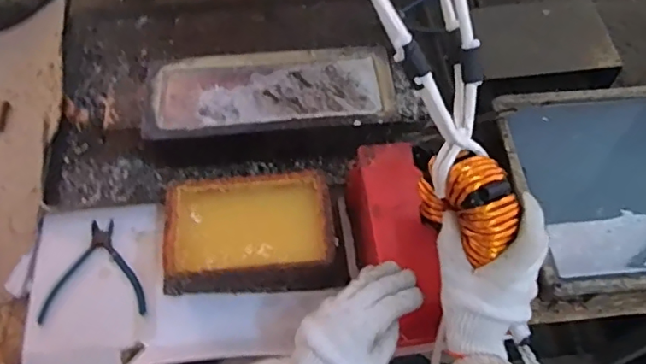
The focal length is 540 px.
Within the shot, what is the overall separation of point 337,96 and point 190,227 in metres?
0.265

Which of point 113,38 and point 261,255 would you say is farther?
point 113,38

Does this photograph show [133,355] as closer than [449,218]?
No

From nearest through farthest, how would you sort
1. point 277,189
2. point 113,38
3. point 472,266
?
point 472,266, point 277,189, point 113,38

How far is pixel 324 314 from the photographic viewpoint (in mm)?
524

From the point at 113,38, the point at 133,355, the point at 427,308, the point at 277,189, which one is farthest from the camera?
the point at 113,38

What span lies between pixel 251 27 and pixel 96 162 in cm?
34.2

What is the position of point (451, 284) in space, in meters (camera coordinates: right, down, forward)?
(0.121, 0.096, 0.509)

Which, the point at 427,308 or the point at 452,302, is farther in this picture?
the point at 427,308

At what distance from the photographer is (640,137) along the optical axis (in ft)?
2.443

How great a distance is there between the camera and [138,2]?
975 millimetres

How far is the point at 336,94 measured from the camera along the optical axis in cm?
74.5

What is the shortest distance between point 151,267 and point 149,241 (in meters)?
0.040

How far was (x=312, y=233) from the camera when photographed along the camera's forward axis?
27.77 inches

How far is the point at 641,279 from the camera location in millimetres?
636

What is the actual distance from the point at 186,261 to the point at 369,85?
0.342 m

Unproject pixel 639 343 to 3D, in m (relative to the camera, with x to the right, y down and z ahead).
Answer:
(0.628, 0.319, 1.073)

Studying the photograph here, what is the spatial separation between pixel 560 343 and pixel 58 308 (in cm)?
131.4

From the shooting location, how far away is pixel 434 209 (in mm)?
554

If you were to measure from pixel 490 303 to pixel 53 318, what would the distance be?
0.518m

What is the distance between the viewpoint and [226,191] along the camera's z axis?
70.1 cm

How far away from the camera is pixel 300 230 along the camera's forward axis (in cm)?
70.8

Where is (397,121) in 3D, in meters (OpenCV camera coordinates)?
(0.100, -0.081, 0.726)
